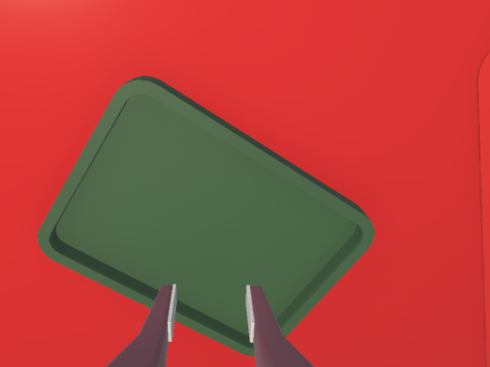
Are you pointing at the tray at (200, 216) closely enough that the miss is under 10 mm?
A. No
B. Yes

A. No

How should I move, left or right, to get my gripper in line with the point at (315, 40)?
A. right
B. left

A. right

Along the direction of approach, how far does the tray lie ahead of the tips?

23 mm.

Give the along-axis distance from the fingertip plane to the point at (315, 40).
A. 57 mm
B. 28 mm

B. 28 mm

